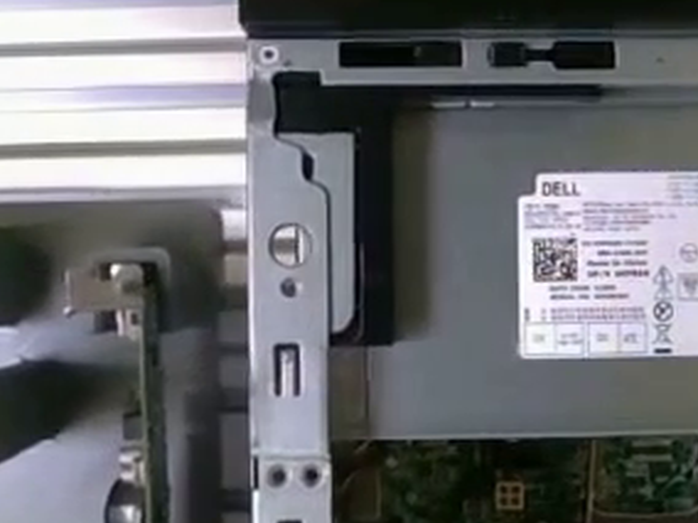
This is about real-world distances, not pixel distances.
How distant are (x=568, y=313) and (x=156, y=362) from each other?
0.474 feet

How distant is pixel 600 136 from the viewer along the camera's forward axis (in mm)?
223

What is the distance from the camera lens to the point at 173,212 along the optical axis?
38.0cm

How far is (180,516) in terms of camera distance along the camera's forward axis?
0.377 m

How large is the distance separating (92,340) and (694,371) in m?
0.233

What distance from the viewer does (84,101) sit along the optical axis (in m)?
0.383

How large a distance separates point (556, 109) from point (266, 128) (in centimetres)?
6.7

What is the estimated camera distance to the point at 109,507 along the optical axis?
0.304 m

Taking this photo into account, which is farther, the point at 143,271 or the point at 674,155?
the point at 143,271

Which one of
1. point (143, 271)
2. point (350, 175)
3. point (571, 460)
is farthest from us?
point (571, 460)

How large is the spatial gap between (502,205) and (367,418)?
0.058 meters

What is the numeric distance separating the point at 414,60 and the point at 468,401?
0.078 meters

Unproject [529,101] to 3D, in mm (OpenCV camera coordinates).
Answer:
(42, -37, 223)

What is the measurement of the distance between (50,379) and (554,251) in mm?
225

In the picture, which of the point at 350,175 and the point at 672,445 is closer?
the point at 350,175

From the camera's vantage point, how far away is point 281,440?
20.7 cm

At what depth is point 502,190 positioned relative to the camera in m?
0.223

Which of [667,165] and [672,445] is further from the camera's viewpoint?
[672,445]

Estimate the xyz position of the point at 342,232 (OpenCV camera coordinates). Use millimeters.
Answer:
(-1, -6, 210)

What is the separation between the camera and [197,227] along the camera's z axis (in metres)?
0.380

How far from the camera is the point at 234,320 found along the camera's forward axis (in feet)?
1.251

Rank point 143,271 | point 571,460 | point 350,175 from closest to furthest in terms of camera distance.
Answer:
point 350,175
point 143,271
point 571,460

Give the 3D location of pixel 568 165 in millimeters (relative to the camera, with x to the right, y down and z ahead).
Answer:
(51, -22, 223)
